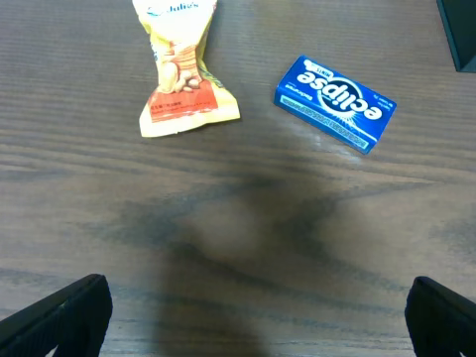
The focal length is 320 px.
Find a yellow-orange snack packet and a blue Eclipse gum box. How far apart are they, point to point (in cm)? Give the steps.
Yellow-orange snack packet: pixel (190, 102), depth ≈ 21.0 cm
Blue Eclipse gum box: pixel (323, 97), depth ≈ 21.6 cm
Gap in the image plane ≈ 8.8 cm
Depth gap = 21.6 - 21.0 = 0.6 cm
Total distance = sqrt(gap in the image plane^2 + depth gap^2) = sqrt(8.8^2 + 0.6^2) = 8.8 cm
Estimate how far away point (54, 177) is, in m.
0.210
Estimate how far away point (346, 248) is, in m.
0.200
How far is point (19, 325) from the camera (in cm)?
6.3
